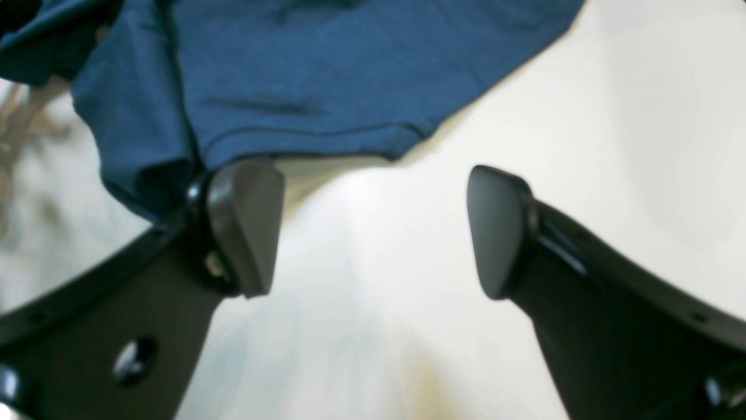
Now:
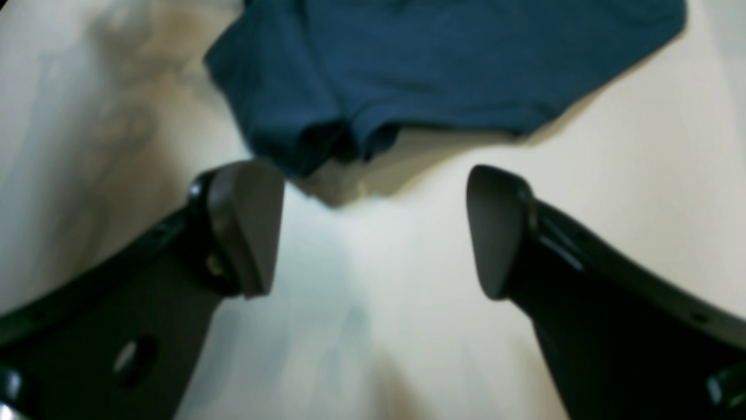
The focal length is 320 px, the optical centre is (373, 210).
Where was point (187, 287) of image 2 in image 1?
on the gripper
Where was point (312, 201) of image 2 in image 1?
hidden
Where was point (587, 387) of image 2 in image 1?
on the gripper
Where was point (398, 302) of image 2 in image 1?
[294, 347]
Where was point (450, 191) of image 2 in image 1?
[343, 219]
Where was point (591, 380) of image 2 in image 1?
on the gripper
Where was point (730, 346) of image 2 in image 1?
on the gripper
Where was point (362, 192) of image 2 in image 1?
hidden
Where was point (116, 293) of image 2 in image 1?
on the gripper
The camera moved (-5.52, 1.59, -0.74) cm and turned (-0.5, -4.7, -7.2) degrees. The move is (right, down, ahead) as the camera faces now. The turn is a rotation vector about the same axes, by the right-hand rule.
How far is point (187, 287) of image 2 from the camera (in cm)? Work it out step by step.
Same point in image 1: it moves with the camera, so can't triangulate
Depth ≈ 7.1 cm
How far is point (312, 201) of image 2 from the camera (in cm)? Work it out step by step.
Same point in image 1: hidden, so can't triangulate
Depth ≈ 22.4 cm
